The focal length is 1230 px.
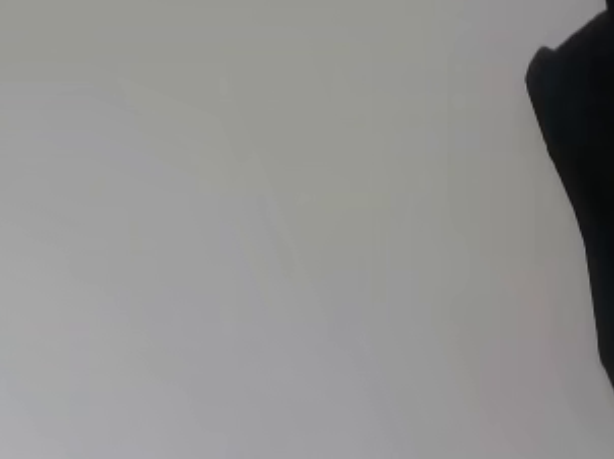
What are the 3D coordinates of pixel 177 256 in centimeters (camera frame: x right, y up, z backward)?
(-4.9, -1.1, -47.2)

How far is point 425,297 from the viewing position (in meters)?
0.46

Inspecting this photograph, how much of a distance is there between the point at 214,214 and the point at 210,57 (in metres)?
0.07

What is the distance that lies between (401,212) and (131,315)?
4.31 inches

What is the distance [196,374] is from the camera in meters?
0.46

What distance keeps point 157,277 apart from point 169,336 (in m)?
0.02

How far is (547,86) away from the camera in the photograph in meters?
0.46

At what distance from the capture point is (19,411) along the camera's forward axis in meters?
0.46

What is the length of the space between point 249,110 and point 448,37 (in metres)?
0.08

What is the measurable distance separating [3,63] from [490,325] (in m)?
0.22

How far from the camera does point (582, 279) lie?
18.00 inches

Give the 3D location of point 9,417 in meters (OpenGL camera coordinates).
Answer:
(-0.112, -0.070, -0.463)

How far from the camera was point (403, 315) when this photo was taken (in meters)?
0.46

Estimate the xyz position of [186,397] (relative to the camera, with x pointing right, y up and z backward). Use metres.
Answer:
(-0.045, -0.062, -0.459)

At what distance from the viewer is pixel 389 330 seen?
0.46m

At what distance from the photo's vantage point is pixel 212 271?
469 millimetres

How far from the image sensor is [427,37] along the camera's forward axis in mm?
484

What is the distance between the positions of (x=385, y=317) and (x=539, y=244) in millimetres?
62
